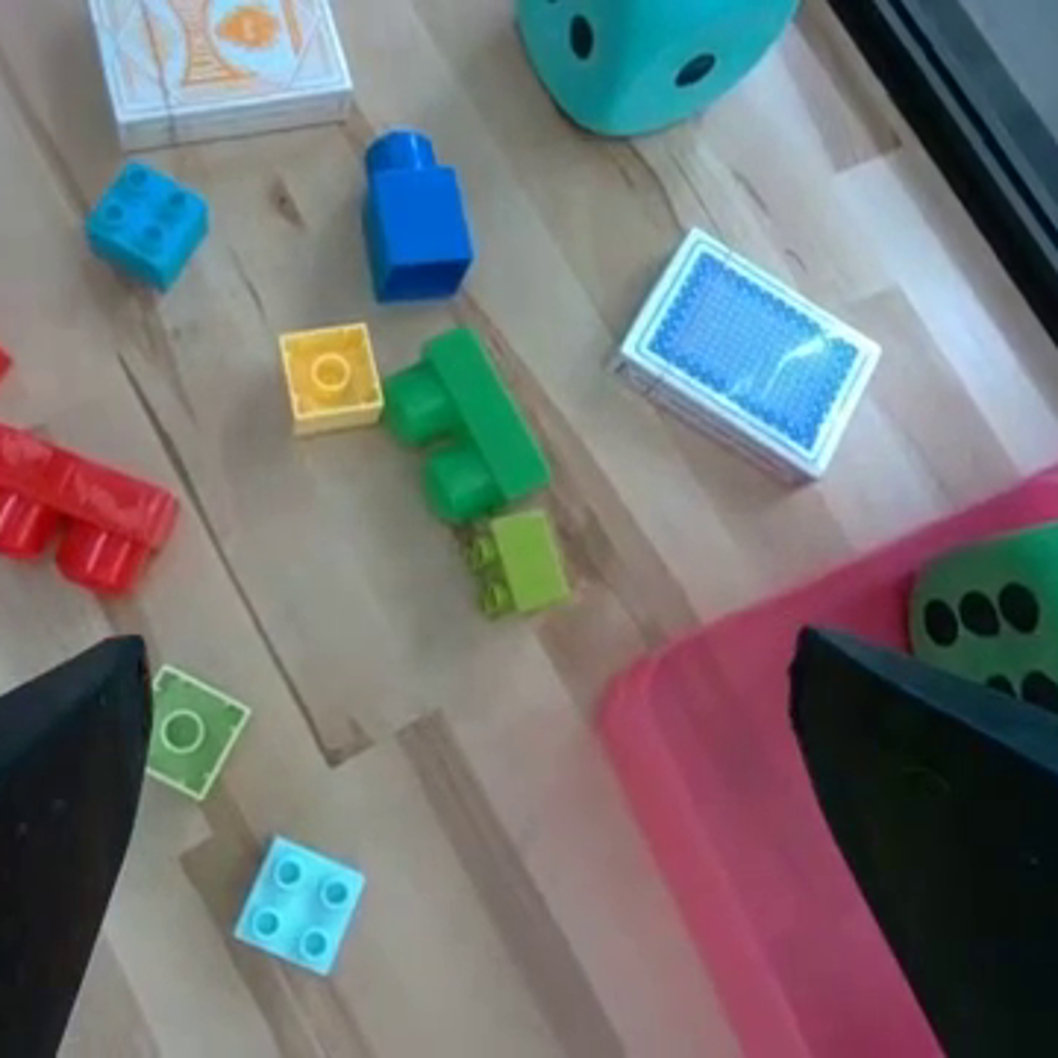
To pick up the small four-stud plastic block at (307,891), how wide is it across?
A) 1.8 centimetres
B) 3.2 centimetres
B) 3.2 centimetres
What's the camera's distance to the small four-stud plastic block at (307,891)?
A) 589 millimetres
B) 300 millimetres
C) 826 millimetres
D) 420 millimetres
B) 300 millimetres
